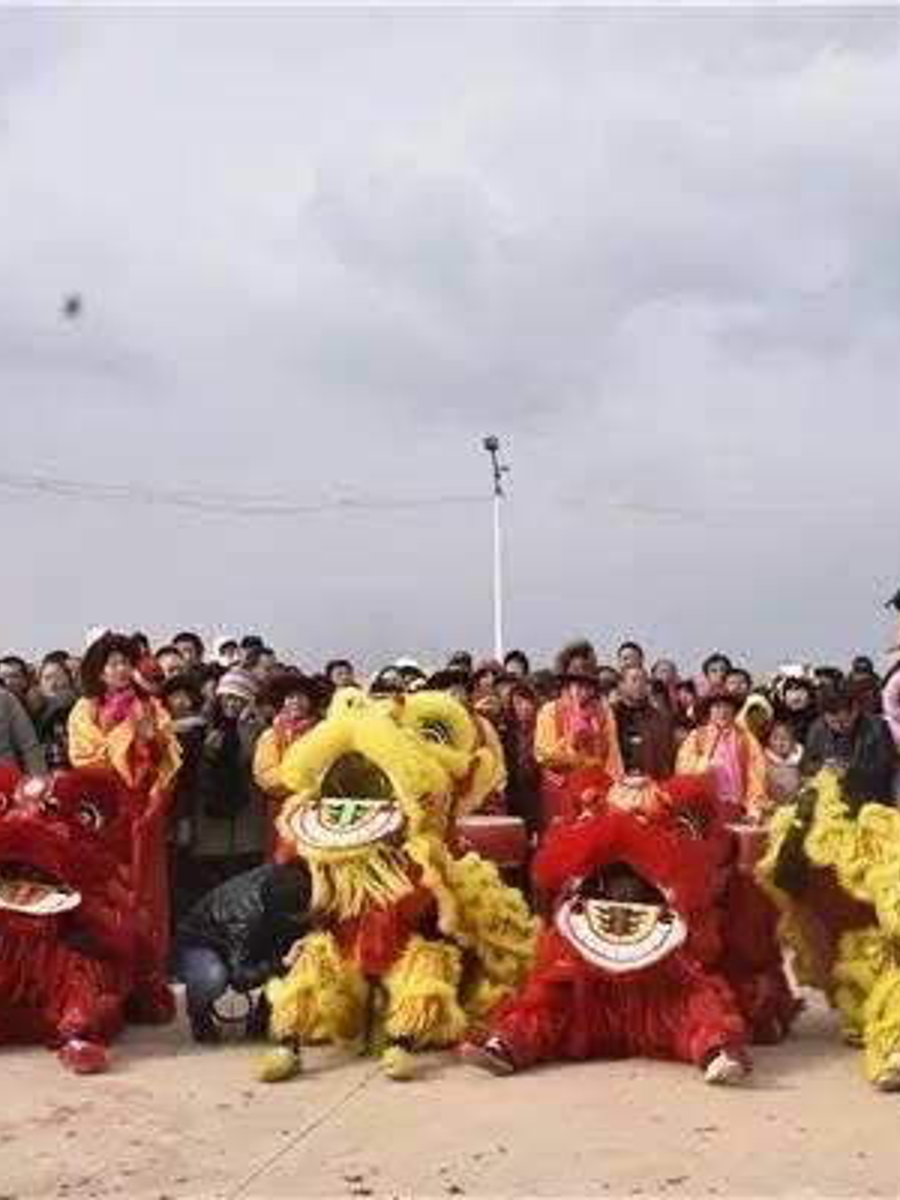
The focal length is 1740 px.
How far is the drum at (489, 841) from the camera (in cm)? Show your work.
Edge pixels: (460, 841), (530, 841)
True size ≈ 32.6 cm
Size in the image = 530 - 460 = 70 px
Depth = focal length × true size / size in the image = 1740 × 32.6 / 70 = 810.3 cm
